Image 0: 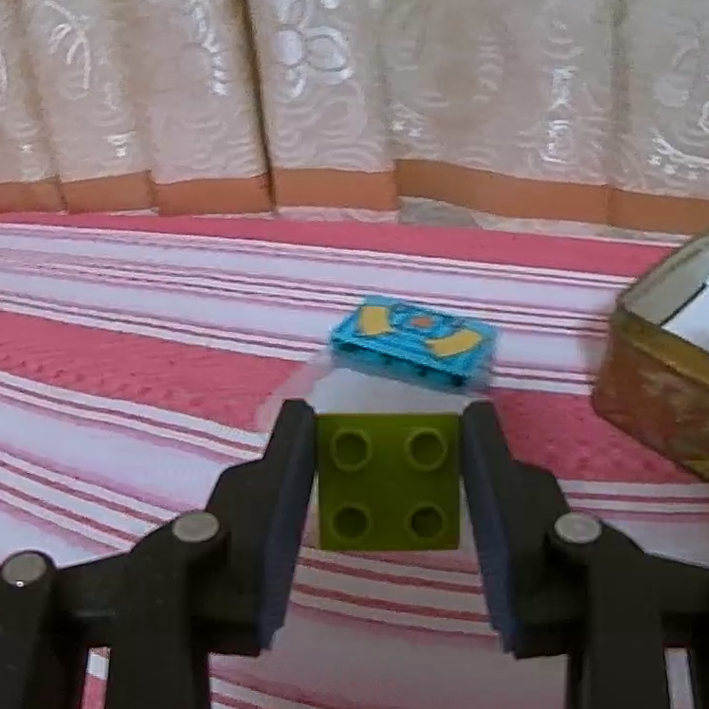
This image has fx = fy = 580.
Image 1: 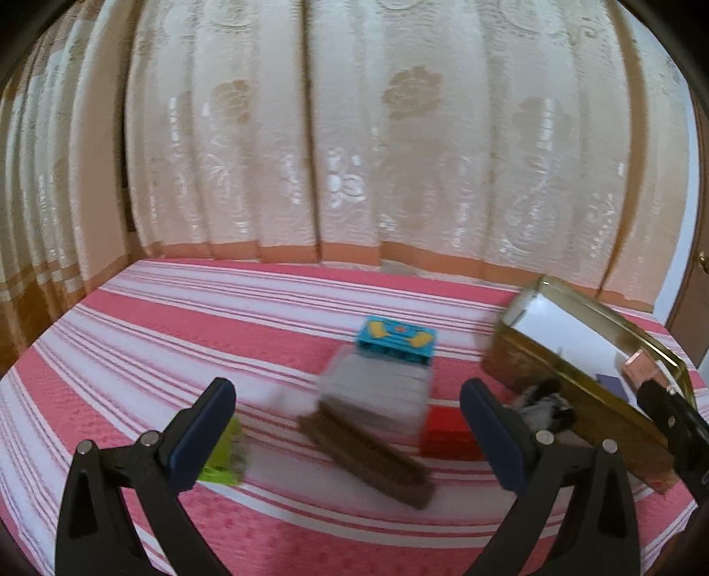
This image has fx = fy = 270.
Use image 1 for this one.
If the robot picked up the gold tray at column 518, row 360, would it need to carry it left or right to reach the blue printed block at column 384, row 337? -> Left
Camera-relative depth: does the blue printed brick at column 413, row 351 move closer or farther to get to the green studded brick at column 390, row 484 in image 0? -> Closer
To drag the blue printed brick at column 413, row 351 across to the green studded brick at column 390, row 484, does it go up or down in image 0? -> Down
